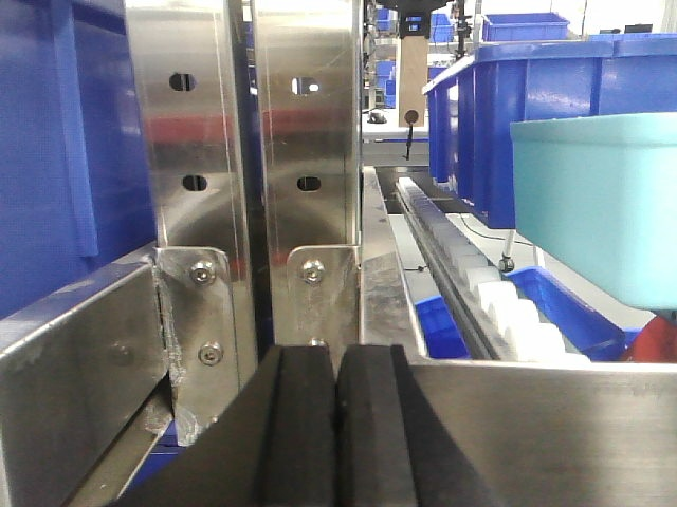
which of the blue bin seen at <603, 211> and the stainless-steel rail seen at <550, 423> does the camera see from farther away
the blue bin
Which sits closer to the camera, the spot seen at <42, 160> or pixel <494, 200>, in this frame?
the spot seen at <42, 160>
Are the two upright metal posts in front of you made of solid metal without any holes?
No, the upright metal posts have oval holes in them.
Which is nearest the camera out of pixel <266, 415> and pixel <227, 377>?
pixel <266, 415>
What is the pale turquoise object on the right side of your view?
It is a plastic bin.
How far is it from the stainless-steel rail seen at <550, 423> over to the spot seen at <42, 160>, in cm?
26.9cm
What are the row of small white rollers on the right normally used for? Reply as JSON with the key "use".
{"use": "letting bins or boxes slide along easily"}
